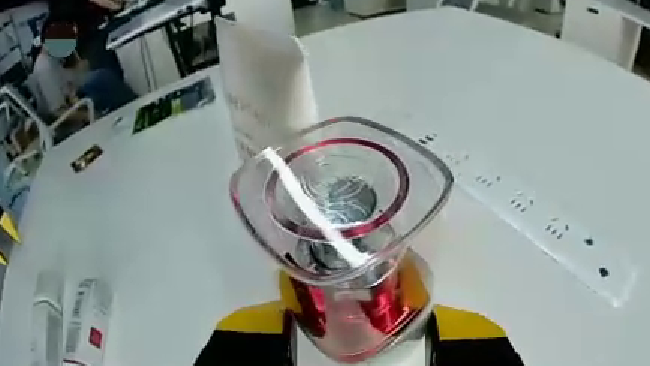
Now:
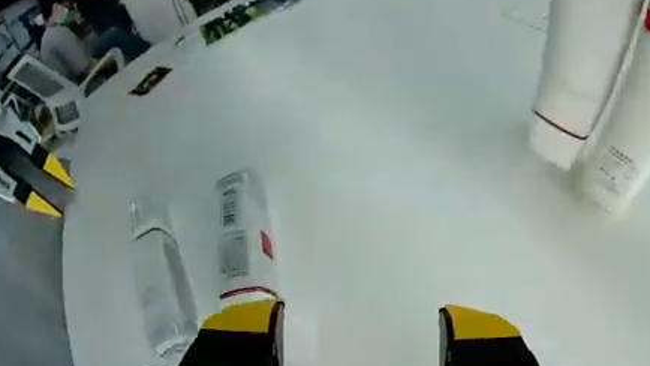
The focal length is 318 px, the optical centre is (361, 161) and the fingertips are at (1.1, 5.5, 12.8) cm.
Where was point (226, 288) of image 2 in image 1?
[65, 357]
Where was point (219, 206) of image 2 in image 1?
[74, 301]
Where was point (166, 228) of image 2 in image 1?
[55, 302]
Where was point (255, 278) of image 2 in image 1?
[79, 357]
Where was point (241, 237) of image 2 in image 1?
[79, 328]
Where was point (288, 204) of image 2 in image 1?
[133, 307]
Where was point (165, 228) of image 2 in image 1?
[53, 302]
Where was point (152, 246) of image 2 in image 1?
[41, 313]
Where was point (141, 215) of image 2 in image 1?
[41, 287]
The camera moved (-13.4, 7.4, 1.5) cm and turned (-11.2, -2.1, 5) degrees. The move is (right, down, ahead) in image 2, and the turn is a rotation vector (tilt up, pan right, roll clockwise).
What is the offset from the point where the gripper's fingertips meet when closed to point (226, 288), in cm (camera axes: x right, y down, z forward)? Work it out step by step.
Match in image 1: (65, 357)
Lens distortion: too large to triangulate
Estimated depth: about 14.0 cm
Right of the camera: about -6.8 cm
Down from the camera: about 6.4 cm
From the fingertips = (right, down, depth) - fingertips = (-6.8, 6.4, 14.0) - (1.1, 5.5, 12.8) = (-7.9, 0.9, 1.2) cm
Would the fingertips close on that exact spot? no
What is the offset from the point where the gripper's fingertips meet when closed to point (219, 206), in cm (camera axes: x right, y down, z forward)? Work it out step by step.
Match in image 1: (74, 301)
Lens distortion: too large to triangulate
Estimated depth: about 17.5 cm
Right of the camera: about -8.5 cm
Down from the camera: about 2.7 cm
From the fingertips = (right, down, depth) - fingertips = (-8.5, 2.7, 17.5) - (1.1, 5.5, 12.8) = (-9.6, -2.8, 4.7) cm
Would the fingertips close on that exact spot? no
